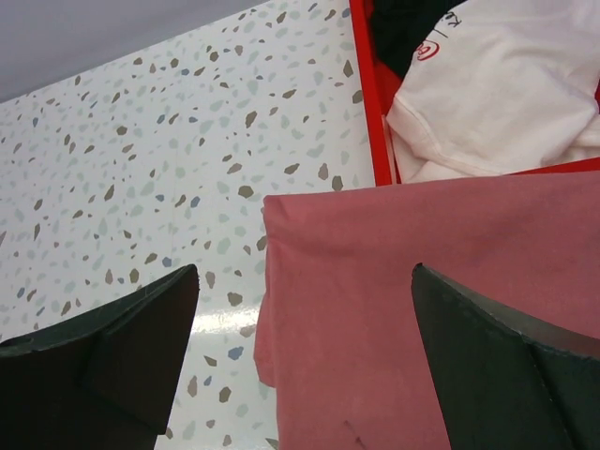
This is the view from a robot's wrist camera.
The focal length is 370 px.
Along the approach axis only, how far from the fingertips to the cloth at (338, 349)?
roughly 1 in
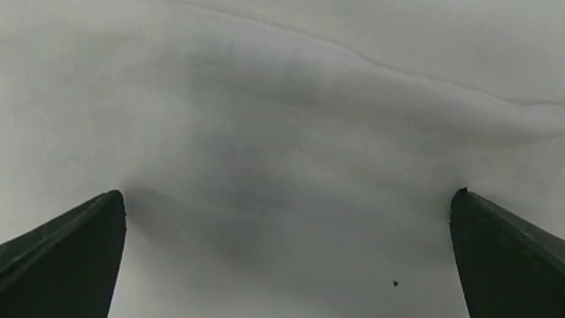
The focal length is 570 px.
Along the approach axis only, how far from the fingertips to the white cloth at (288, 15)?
roughly 1 in
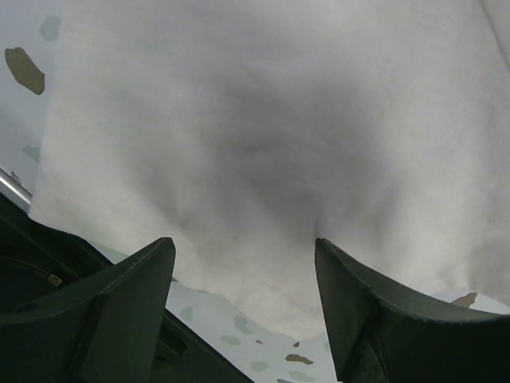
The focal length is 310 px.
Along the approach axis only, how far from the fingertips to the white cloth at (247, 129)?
roughly 1 in
